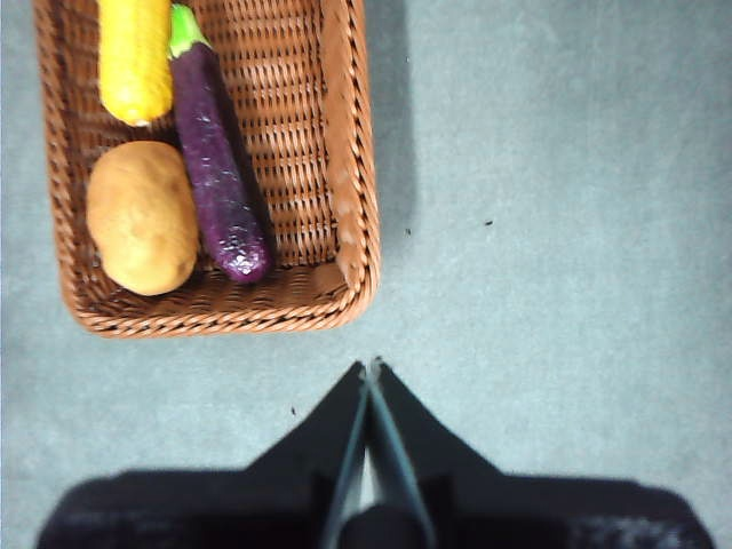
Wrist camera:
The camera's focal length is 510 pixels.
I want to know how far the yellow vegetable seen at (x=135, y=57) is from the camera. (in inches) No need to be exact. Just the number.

12

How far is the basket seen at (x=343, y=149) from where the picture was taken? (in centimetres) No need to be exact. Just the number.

29

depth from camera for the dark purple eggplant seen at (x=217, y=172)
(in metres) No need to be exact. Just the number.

0.31

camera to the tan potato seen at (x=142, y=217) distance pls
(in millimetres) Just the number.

285

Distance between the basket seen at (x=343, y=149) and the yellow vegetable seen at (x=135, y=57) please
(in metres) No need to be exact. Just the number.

0.13

